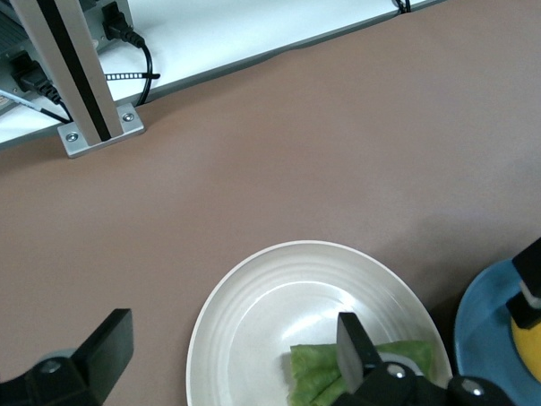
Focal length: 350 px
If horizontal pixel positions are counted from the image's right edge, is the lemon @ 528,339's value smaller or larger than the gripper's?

Smaller.

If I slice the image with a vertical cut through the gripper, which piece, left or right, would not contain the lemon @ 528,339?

Left.

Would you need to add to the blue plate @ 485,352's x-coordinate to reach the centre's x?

No.

